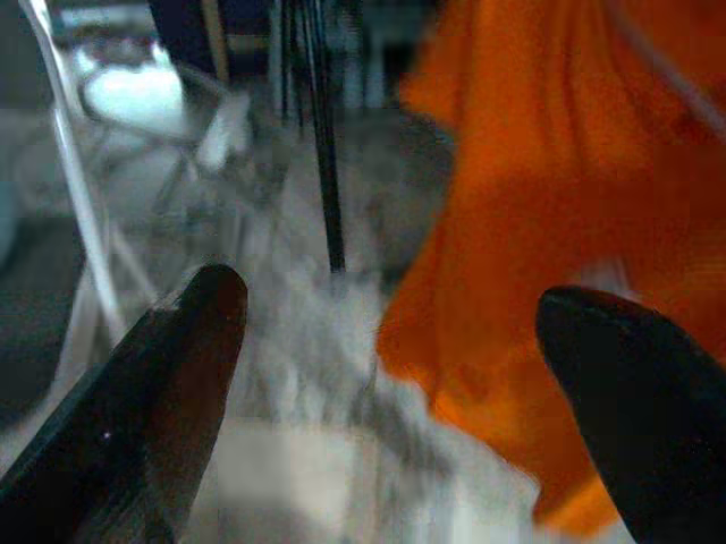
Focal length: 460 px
**Question:** distance from camera to the spot at pixel 593,152? In millimeters, please.
**Answer:** 265 mm

**Question:** Judging from the image, how far is the spot at pixel 633,309 from the spot at pixel 50,387? In millimeters, please.
**Answer:** 558 mm

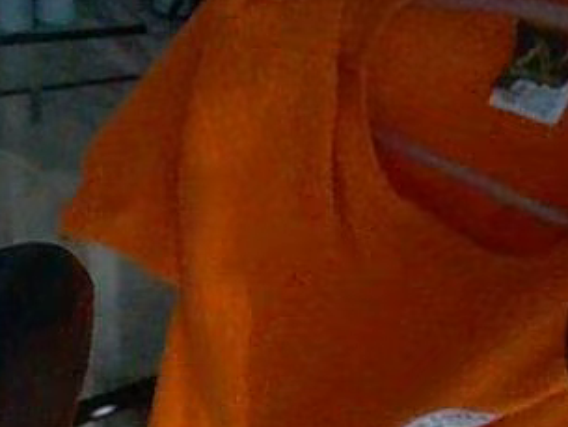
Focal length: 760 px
**Question:** distance from camera to the spot at pixel 261,8? In millimeters, please.
**Answer:** 353 mm

**Question:** Judging from the image, how far is the spot at pixel 412,414 from the spot at pixel 261,8? In millimeters, please.
**Answer:** 197 mm

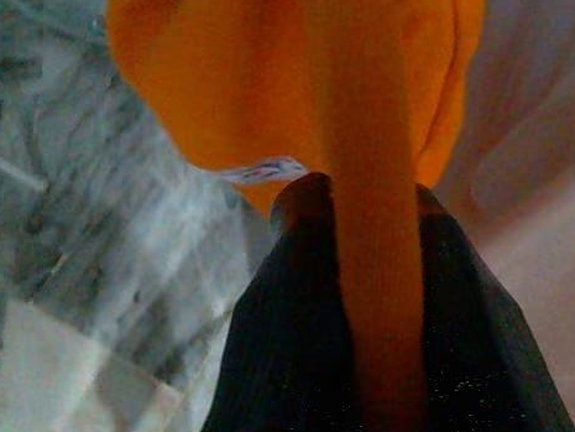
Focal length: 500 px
**Question:** distance from camera to the spot at pixel 68,51? In millimeters, please.
**Answer:** 1051 mm

**Question:** Judging from the image, how far is the spot at pixel 163,161 from the spot at pixel 64,183? In millimeters, please.
**Answer:** 177 mm

